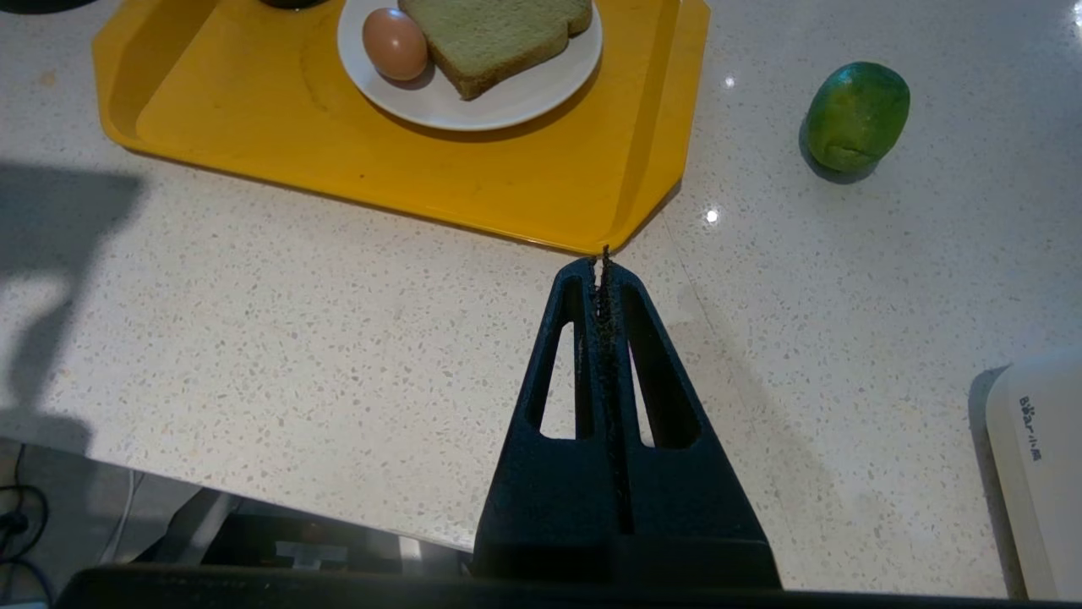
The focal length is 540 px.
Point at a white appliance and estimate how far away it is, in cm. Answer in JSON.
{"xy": [1035, 396], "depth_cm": 28.2}
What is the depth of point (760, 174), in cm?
39.3
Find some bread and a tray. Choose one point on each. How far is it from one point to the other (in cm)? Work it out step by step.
Bread: at (494, 36), depth ≈ 40.1 cm
Tray: at (231, 98), depth ≈ 40.6 cm
Gap in the image plane ≈ 20.3 cm
Depth gap = 40.6 - 40.1 = 0.5 cm
Distance = sqrt(gap in the image plane^2 + depth gap^2) = sqrt(20.3^2 + 0.5^2) = 20.3 cm
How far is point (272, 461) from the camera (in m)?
0.306
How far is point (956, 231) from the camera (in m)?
0.384
